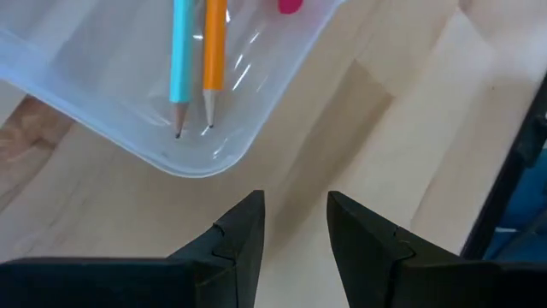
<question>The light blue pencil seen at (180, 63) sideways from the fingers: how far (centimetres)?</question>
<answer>That's 4.4 cm left.</answer>
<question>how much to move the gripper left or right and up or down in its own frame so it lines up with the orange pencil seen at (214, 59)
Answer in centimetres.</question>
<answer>The gripper should go 3.3 cm left and 5.4 cm up.</answer>
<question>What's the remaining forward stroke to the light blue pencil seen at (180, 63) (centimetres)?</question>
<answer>Approx. 0.8 cm.</answer>
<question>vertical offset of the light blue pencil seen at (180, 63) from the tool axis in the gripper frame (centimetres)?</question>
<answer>Go 5.3 cm up.</answer>
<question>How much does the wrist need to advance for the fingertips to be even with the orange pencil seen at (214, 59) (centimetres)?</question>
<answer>Something like 1.2 cm.</answer>
